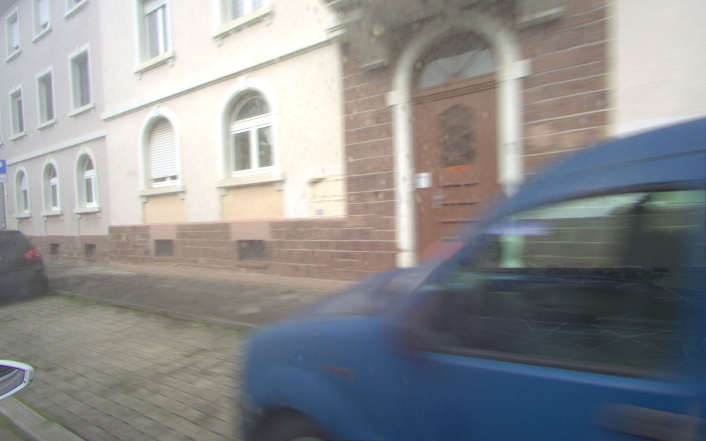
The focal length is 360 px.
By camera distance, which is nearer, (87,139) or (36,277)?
(36,277)

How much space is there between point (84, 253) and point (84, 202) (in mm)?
1635

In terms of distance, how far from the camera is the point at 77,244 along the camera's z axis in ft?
39.4

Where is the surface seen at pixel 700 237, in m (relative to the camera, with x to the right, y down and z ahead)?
(1.00, 0.03, 1.04)

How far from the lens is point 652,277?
2.00 m

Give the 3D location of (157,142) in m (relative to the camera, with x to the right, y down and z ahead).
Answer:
(-4.96, -2.07, 9.14)

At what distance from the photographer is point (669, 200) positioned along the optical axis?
1083mm

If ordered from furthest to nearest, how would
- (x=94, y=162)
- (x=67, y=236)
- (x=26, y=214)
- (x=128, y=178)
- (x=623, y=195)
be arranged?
(x=26, y=214) → (x=67, y=236) → (x=94, y=162) → (x=128, y=178) → (x=623, y=195)

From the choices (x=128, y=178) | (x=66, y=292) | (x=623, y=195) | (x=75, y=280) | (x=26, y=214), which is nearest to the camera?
(x=623, y=195)

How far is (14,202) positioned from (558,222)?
20308 millimetres

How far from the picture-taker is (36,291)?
7737 mm

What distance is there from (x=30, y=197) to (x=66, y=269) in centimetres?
670

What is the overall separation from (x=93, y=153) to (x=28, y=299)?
5.39m

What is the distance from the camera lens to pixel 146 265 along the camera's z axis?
9256mm

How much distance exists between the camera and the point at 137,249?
31.2 ft

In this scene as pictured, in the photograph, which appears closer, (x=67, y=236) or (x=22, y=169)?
(x=67, y=236)

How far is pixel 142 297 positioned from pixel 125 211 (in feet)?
14.9

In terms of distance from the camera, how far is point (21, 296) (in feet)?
25.4

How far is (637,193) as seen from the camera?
105 centimetres

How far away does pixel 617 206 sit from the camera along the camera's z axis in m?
1.15

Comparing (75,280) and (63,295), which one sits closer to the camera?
(63,295)

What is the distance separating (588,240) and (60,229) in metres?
16.2

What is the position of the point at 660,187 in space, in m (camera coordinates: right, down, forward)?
(0.85, -0.11, 1.00)
